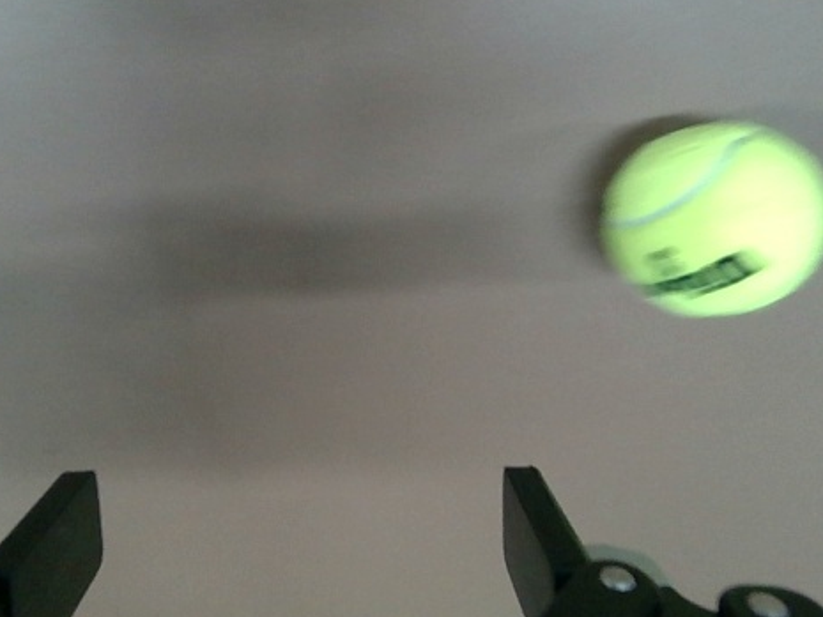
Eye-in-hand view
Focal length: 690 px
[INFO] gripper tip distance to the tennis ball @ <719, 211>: 5.9 inches
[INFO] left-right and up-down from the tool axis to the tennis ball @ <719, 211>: 5.0 inches right / 2.4 inches up
